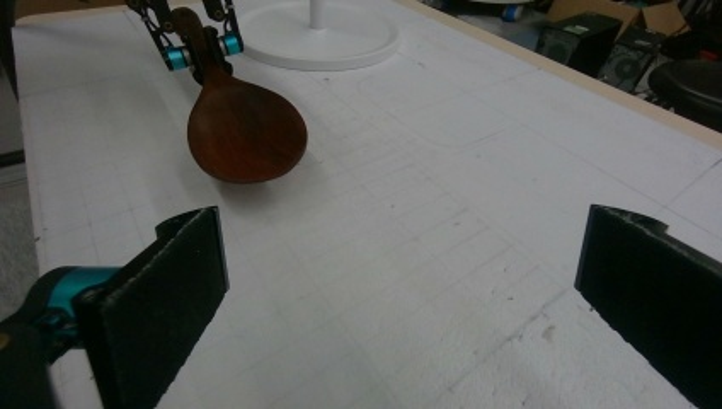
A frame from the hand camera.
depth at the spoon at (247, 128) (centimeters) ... 24
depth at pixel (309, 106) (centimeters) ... 35
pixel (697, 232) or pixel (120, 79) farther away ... pixel (120, 79)
